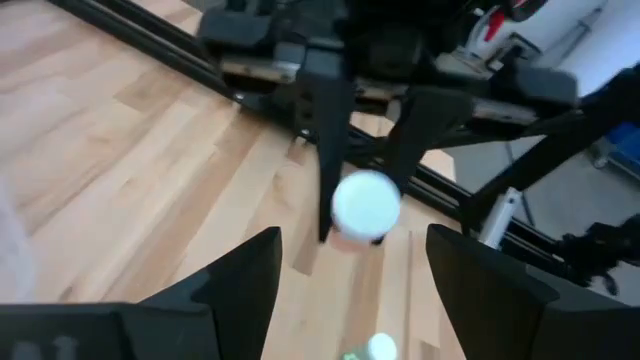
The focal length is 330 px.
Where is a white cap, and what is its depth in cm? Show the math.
Pixel: (365, 201)
Endpoints: (366, 170), (366, 241)
Span in the image = 241 − 170 = 71 px
True span ≈ 2.8 cm
Distance from the camera = focal length × true span ÷ span in the image = 330 × 2.8 ÷ 71 = 13.0 cm
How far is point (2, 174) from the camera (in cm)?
28.9
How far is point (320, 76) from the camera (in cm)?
14.7
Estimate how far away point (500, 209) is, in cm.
49.1
